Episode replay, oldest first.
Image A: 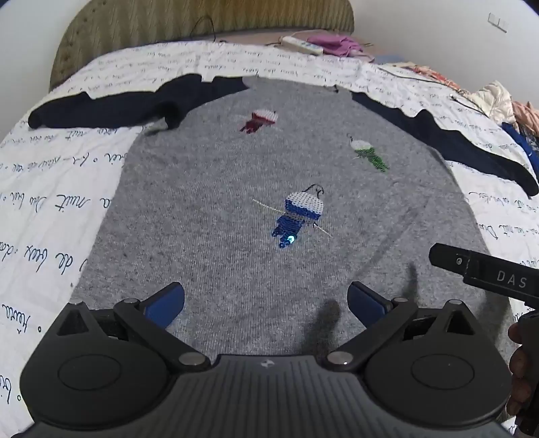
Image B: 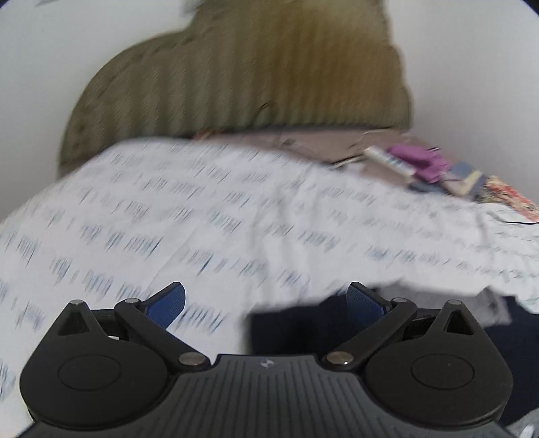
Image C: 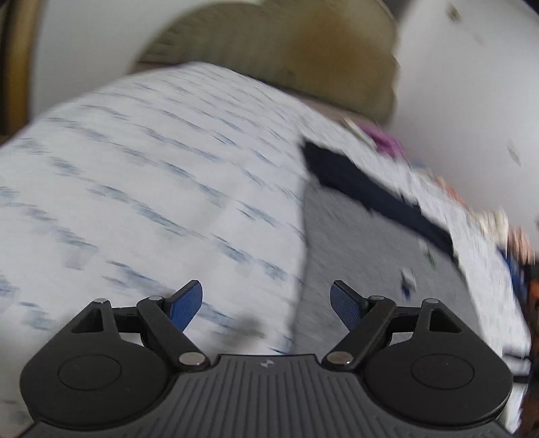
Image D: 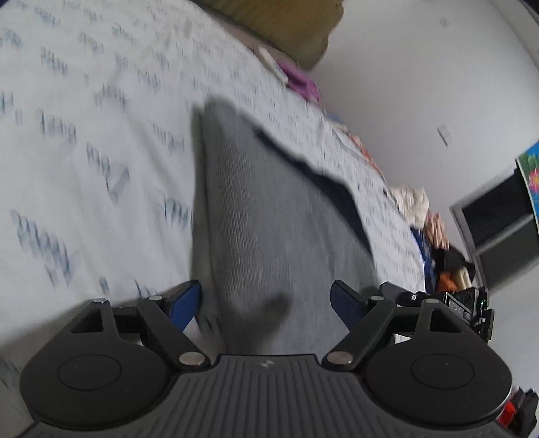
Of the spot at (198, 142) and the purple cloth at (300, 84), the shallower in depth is the spot at (198, 142).
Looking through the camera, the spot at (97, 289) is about 9 cm away.
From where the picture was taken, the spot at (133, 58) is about 19 cm away.
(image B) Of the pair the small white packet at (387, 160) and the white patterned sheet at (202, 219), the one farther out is the small white packet.
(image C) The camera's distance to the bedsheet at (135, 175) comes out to 22 cm.
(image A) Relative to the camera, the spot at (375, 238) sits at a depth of 20 cm.
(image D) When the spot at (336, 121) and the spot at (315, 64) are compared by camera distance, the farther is the spot at (315, 64).
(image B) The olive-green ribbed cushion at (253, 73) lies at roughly 69 cm from the camera.
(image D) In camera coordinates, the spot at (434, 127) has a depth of 168 cm.
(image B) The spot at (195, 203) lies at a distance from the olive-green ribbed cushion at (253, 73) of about 59 cm.
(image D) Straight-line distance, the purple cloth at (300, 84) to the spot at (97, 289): 100 cm.
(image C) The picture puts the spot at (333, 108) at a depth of 136 cm.
